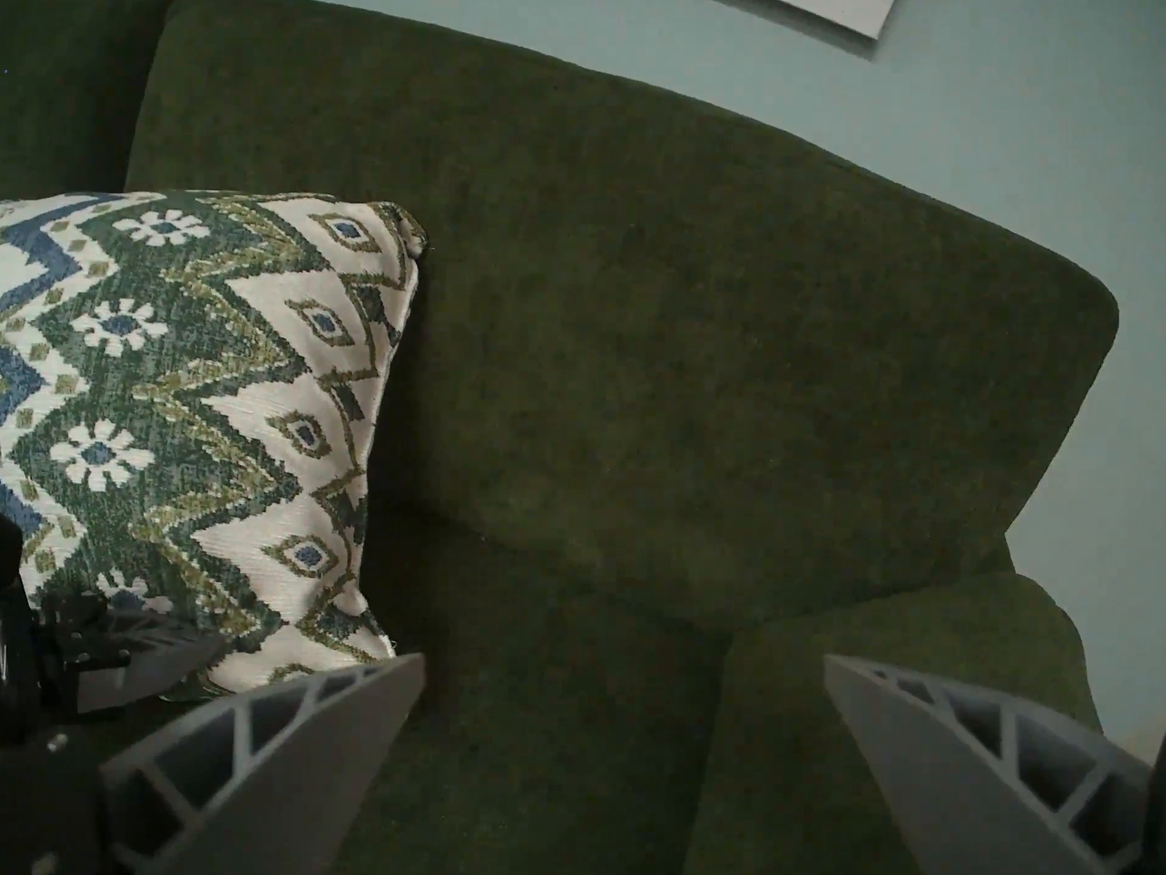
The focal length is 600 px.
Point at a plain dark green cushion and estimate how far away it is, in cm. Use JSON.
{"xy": [709, 366], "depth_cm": 49.1}
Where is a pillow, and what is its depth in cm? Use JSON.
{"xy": [147, 375], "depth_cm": 31.2}
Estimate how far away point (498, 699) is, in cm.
49.5
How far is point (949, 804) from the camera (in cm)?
7.4
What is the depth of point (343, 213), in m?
0.434
